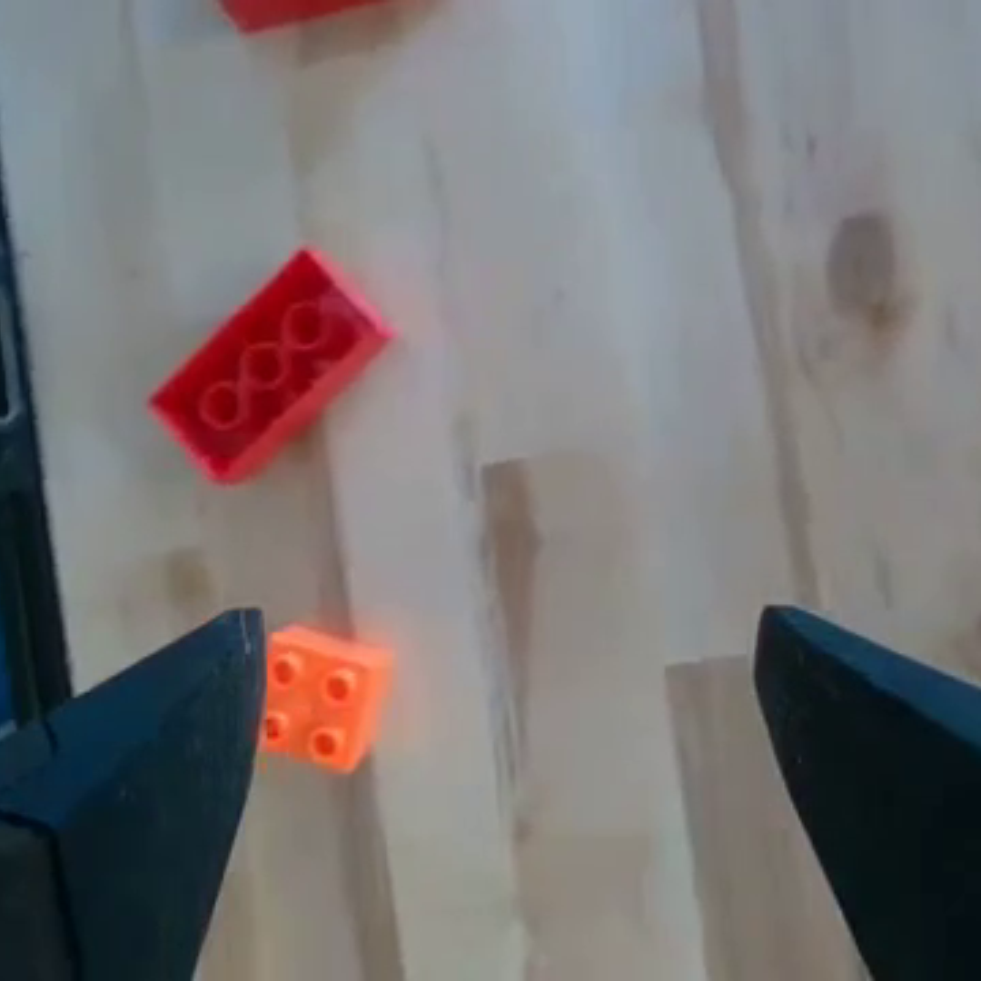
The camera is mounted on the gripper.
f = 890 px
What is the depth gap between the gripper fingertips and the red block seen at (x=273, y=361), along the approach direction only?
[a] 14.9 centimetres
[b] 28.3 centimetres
[a] 14.9 centimetres
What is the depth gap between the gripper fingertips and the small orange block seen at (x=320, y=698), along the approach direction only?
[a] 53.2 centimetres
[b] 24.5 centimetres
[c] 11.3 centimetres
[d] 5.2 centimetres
[c] 11.3 centimetres
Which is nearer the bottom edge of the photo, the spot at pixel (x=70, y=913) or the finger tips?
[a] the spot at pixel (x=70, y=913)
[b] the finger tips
[a] the spot at pixel (x=70, y=913)
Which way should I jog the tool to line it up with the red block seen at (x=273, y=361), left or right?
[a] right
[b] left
[b] left
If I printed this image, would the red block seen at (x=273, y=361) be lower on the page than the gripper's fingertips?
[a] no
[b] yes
[a] no
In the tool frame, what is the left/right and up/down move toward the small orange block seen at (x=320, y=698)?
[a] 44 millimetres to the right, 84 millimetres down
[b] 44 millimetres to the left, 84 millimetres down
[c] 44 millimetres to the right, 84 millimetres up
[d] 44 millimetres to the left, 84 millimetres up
[b] 44 millimetres to the left, 84 millimetres down
